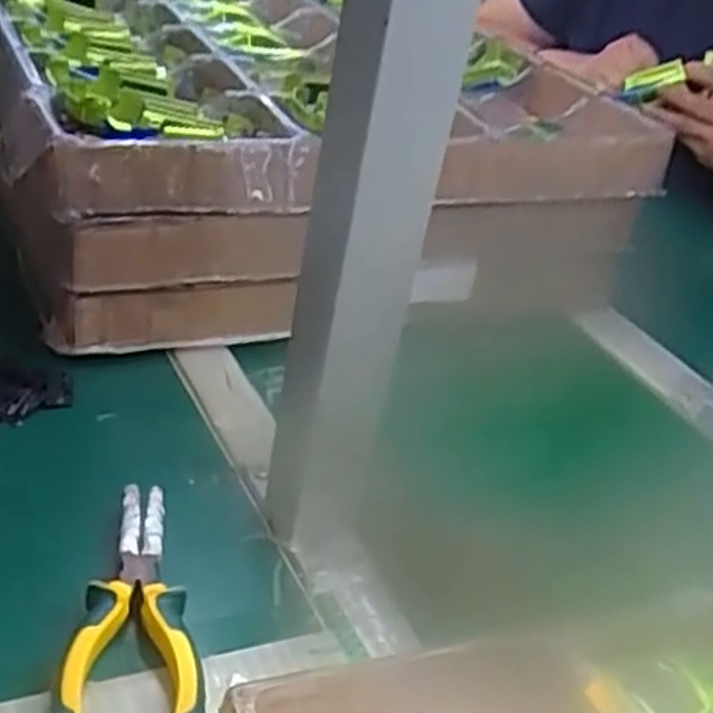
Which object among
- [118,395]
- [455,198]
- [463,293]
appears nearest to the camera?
[118,395]

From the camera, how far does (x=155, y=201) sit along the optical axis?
0.569 meters

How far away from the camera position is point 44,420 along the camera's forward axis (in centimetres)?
54.8

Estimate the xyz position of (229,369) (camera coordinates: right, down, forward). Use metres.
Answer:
(-0.086, 0.009, 0.636)

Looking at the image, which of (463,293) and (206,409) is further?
(463,293)

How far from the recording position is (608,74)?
41.00 inches

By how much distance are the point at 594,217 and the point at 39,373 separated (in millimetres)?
421

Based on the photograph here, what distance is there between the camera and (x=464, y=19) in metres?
0.371

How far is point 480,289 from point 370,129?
0.362 metres

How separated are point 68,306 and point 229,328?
0.108m

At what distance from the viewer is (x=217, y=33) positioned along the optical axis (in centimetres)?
79.5

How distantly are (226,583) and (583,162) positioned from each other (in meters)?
0.408

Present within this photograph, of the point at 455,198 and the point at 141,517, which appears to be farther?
the point at 455,198

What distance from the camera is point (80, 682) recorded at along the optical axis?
0.381m

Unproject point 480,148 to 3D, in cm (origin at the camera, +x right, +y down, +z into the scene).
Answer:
(8.0, -13.5, 64.3)

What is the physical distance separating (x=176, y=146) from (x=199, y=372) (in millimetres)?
147

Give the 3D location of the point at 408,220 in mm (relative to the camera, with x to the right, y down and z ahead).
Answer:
(22, -58, 419)

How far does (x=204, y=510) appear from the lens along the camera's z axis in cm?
51.5

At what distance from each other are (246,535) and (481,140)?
0.311 metres

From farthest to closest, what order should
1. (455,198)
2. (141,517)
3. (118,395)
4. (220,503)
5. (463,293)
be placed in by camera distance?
(463,293), (455,198), (118,395), (220,503), (141,517)

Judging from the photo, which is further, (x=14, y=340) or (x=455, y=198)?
(x=455, y=198)

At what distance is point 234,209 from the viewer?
1.945 feet

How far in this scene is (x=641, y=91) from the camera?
38.32 inches
